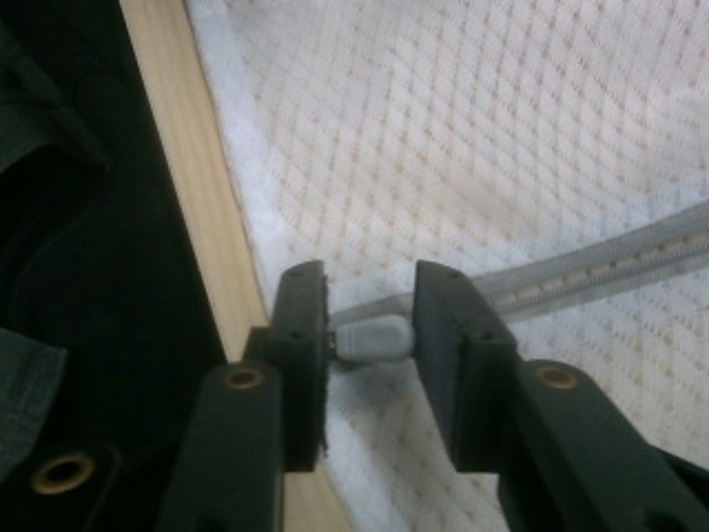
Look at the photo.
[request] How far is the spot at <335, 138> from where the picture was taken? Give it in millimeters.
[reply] about 142 mm
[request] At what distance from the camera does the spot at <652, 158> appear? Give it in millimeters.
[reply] about 143 mm
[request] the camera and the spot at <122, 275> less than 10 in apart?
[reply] yes
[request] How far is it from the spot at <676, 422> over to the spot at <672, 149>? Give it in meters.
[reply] about 0.075 m
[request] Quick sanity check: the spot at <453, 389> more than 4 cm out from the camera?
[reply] yes
